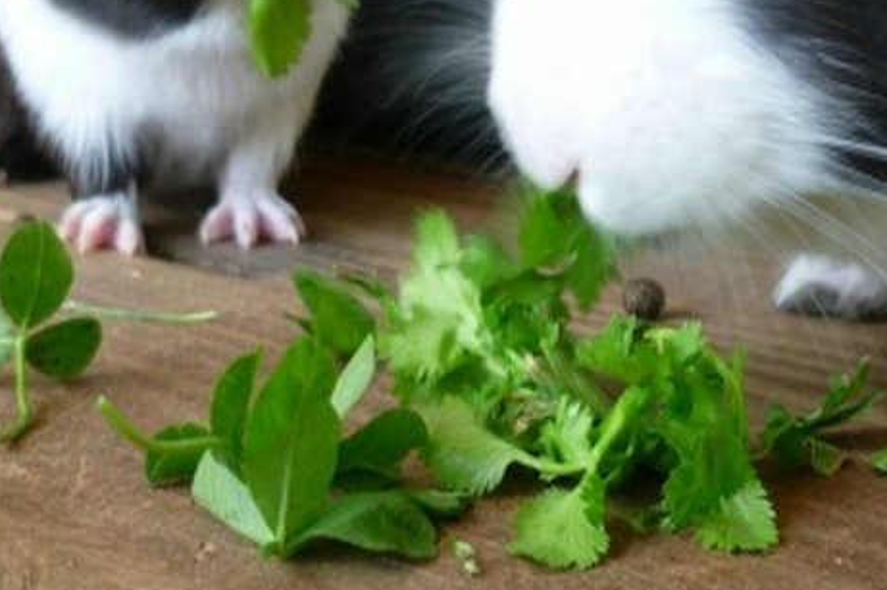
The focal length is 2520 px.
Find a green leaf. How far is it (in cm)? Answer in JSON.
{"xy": [293, 441], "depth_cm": 35.3}
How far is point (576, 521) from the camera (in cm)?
35.9
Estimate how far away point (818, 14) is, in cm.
37.7
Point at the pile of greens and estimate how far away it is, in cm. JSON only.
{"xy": [499, 412], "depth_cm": 38.9}
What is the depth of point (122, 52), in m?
0.568
